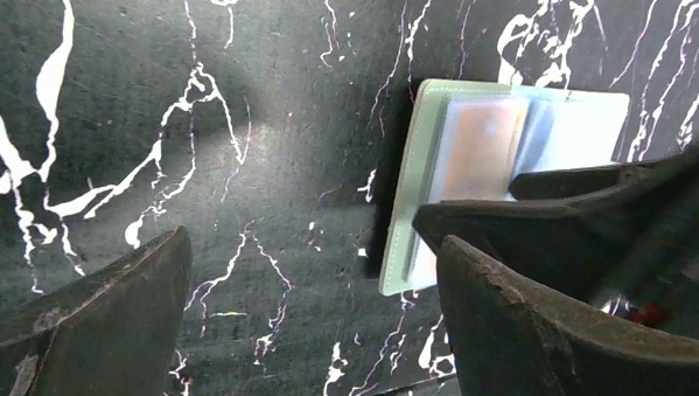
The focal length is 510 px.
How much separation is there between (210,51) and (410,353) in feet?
0.677

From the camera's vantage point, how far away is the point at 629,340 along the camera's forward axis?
0.239 feet

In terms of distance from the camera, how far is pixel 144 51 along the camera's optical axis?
0.158 m

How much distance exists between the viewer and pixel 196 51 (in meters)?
0.166

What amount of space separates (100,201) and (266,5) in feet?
0.293

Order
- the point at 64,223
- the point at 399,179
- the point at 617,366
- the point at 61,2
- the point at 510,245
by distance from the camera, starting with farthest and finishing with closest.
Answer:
the point at 399,179 > the point at 510,245 > the point at 64,223 > the point at 61,2 > the point at 617,366

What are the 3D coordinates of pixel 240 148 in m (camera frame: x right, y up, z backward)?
(-0.041, 0.019, -0.189)

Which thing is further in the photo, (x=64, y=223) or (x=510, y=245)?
(x=510, y=245)

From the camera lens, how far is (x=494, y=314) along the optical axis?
0.341ft

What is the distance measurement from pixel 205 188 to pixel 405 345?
160 millimetres

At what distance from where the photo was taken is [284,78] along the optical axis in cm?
18.7

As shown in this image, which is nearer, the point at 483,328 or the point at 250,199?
the point at 483,328

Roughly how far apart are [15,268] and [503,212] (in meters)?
0.172

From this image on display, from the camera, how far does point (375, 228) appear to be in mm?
242

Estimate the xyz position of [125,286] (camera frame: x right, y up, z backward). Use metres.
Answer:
(-0.045, -0.018, -0.100)

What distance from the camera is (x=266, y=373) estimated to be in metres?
0.245

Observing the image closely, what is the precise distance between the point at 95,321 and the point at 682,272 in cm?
16.6

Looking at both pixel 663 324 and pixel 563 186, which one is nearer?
pixel 663 324

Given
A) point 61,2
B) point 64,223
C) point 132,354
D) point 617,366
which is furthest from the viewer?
point 64,223

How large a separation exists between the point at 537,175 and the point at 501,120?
0.036m

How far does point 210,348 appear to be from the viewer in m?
0.222

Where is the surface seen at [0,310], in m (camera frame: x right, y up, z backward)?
(-0.121, -0.039, -0.167)

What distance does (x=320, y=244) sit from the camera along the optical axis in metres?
0.229
